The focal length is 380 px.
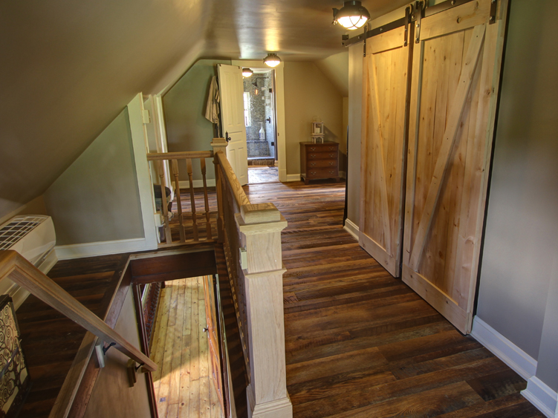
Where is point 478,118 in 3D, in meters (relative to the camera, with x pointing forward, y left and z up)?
(1.95, -1.10, 0.50)

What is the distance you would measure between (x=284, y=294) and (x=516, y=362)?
1575mm

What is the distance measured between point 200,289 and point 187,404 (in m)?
2.27

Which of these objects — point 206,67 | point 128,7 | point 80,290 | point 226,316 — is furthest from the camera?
point 206,67

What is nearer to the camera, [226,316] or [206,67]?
[226,316]

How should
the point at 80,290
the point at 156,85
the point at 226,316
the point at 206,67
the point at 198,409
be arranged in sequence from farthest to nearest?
the point at 206,67 → the point at 198,409 → the point at 156,85 → the point at 80,290 → the point at 226,316

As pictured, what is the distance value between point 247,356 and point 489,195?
1.56 metres

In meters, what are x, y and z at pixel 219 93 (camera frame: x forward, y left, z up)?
(5.98, 0.90, 1.82)

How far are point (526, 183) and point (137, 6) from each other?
205 centimetres

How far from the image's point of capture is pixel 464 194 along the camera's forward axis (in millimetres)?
2158

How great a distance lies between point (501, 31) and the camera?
1.78m

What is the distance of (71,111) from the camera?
2.24m

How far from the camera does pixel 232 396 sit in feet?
6.81

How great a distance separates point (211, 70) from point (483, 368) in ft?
18.8

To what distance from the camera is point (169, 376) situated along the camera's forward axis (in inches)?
217

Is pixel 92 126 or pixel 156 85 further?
pixel 156 85

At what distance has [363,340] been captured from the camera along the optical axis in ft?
7.67

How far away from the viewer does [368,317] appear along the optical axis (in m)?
2.58

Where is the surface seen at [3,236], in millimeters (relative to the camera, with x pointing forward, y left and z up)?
(2942, 1953, -191)

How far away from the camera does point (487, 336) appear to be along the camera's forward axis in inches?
84.6

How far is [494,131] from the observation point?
1934mm

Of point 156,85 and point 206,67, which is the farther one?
point 206,67

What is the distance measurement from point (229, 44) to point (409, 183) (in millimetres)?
3088
